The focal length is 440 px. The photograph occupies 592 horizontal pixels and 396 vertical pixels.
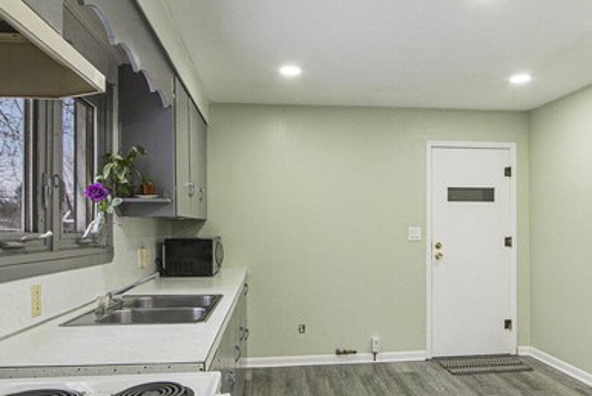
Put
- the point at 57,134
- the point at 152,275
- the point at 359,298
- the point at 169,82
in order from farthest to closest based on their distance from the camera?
the point at 359,298 > the point at 152,275 > the point at 169,82 > the point at 57,134

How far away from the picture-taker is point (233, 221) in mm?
4047

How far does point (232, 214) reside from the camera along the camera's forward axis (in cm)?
405

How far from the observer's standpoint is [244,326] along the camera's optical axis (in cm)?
326

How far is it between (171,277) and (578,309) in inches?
131

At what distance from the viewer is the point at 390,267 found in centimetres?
406

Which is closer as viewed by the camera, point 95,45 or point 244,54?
point 95,45

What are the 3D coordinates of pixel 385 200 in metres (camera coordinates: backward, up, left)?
(-4.11, -0.03, -0.86)

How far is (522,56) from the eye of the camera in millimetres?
2900

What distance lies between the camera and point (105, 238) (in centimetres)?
249

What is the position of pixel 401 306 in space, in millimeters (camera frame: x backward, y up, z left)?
(-4022, -1036, -1004)

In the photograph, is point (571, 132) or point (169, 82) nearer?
point (169, 82)

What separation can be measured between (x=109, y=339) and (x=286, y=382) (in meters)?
2.27

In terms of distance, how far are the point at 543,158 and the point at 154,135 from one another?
3.40m

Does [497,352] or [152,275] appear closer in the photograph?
[152,275]

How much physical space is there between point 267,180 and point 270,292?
1.03 meters

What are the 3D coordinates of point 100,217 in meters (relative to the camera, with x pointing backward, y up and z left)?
(-2.14, -0.10, 0.92)

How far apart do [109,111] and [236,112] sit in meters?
1.56

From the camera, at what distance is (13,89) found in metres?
1.12

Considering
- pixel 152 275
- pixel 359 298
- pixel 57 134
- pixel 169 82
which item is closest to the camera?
pixel 57 134

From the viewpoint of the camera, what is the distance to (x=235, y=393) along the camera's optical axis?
7.44 ft

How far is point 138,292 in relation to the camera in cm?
255

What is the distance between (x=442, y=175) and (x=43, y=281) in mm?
3425
